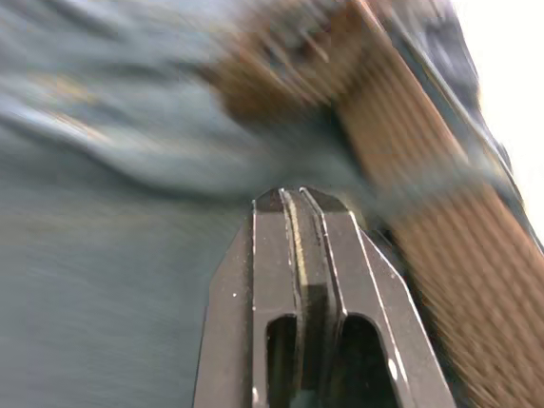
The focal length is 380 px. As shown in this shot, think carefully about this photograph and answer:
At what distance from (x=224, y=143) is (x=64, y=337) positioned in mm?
94

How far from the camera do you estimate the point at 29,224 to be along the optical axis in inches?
5.17

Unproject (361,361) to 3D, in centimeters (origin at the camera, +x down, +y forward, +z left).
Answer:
(2.5, 5.9, -1.4)

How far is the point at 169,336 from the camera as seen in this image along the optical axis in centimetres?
11.6

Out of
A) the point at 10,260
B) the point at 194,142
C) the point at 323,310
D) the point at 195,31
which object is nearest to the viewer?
the point at 323,310

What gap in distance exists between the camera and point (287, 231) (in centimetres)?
7.0

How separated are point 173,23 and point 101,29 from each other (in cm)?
4.0

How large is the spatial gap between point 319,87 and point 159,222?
0.290 feet

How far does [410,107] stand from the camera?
14.6 centimetres

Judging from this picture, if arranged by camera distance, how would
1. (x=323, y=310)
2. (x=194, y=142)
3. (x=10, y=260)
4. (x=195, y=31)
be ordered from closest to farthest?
(x=323, y=310) → (x=10, y=260) → (x=194, y=142) → (x=195, y=31)

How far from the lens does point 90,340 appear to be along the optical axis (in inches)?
4.49

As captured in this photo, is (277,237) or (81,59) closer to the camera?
(277,237)

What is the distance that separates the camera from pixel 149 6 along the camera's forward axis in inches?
8.54

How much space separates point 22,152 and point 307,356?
138mm

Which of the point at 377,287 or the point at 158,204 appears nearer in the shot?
the point at 377,287

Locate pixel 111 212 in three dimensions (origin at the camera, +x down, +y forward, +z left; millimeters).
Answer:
(3, 137, 60)

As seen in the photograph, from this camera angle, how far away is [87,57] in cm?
17.7

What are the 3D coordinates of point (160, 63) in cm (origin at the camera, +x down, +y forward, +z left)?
(-7.0, 18.4, 5.6)

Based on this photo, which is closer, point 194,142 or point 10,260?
point 10,260

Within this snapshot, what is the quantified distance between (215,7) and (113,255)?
0.566ft

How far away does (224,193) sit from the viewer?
15.0 centimetres

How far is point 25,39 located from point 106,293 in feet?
0.455

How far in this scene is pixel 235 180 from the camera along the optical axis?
15.3cm
